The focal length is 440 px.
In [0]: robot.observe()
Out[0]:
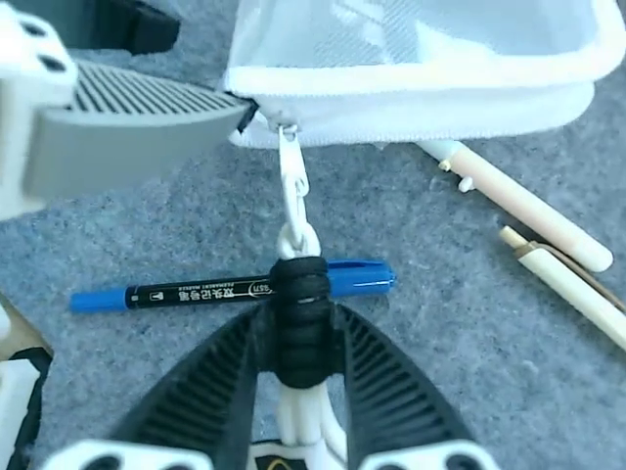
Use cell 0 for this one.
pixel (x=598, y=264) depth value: 18.1 centimetres.
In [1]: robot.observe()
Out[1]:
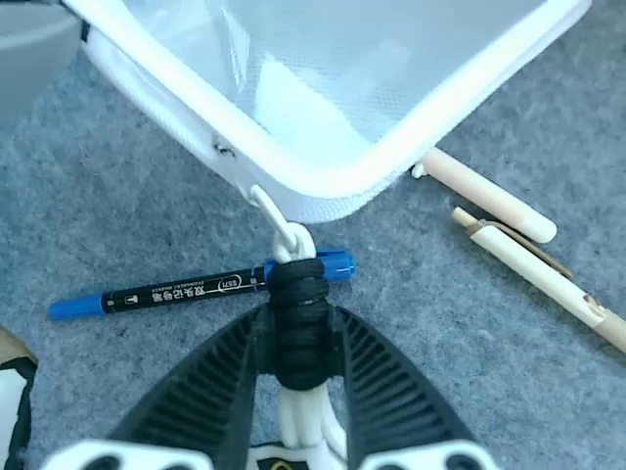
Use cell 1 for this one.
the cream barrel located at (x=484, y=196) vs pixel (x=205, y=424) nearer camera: Pixel (x=205, y=424).
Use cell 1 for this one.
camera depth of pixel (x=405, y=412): 8.6 centimetres.
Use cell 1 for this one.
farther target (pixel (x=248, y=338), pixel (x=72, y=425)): Pixel (x=72, y=425).
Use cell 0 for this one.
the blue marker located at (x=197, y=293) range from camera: 18.3 centimetres.
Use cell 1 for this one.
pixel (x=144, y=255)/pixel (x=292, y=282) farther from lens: Pixel (x=144, y=255).
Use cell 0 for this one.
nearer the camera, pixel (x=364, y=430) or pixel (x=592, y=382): Pixel (x=364, y=430).
